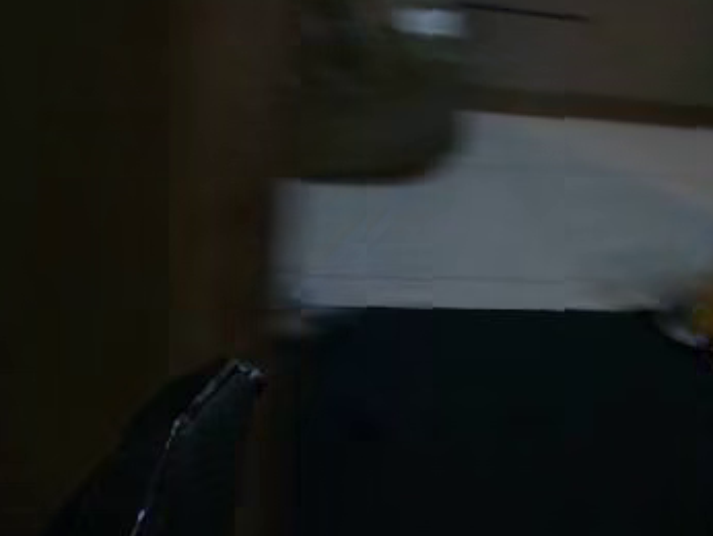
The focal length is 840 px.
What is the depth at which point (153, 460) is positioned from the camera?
0.083 metres

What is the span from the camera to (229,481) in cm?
9.3

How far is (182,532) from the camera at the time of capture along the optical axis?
79 mm

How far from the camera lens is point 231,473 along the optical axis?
0.094m

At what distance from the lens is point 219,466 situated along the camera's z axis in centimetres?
9.0

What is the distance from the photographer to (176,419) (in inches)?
3.57

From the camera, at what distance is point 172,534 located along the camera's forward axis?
7.7 centimetres

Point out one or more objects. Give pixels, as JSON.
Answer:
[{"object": "dark carpet", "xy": [516, 526]}]

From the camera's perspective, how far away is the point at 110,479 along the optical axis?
0.264ft
